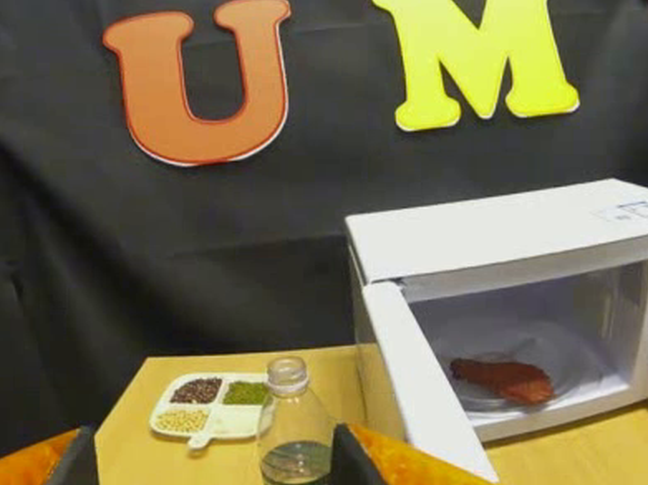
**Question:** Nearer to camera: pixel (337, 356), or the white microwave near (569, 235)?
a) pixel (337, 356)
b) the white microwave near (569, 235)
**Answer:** b

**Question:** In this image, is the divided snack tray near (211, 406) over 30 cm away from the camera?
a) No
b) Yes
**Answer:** b

